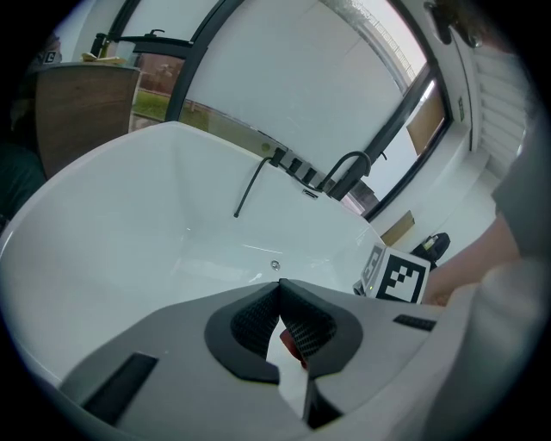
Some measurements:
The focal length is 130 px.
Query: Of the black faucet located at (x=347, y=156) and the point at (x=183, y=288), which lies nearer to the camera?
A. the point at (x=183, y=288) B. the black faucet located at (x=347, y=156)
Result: A. the point at (x=183, y=288)
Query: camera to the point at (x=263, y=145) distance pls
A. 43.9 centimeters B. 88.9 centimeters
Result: B. 88.9 centimeters
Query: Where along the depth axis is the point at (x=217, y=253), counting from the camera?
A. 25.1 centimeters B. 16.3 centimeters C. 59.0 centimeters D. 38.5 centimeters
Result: C. 59.0 centimeters
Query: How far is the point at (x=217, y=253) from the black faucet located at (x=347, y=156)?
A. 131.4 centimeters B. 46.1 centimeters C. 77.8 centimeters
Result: C. 77.8 centimeters
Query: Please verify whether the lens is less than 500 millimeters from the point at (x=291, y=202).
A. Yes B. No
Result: B. No
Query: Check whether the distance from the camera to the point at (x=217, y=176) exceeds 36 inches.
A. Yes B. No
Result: B. No
